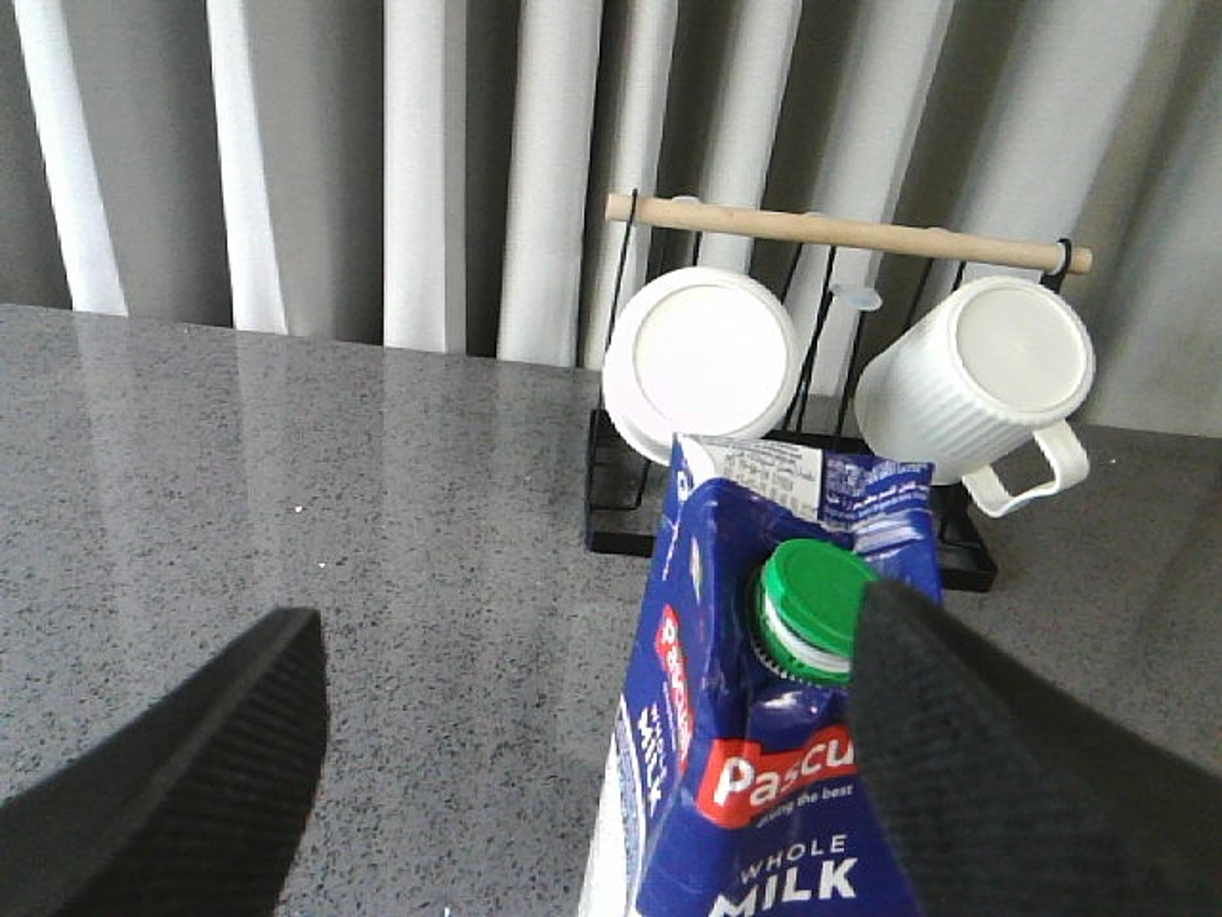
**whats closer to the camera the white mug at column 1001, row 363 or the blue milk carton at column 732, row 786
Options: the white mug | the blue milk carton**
the blue milk carton

